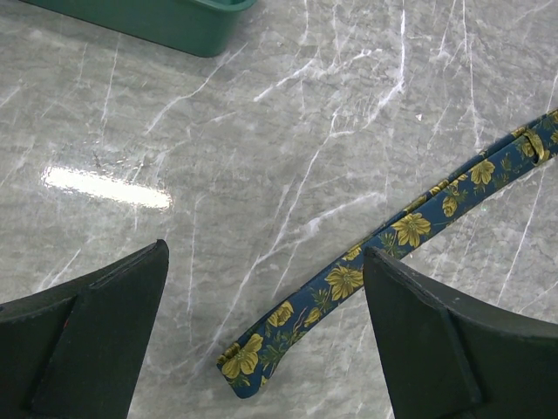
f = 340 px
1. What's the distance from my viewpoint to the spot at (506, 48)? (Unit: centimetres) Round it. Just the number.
46
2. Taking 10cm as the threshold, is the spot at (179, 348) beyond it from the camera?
Yes.
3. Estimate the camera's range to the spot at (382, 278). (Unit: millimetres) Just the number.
123
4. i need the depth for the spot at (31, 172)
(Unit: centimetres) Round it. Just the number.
25
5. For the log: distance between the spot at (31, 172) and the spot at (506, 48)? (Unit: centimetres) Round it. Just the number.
57
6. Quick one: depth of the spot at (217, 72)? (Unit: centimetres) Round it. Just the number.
31
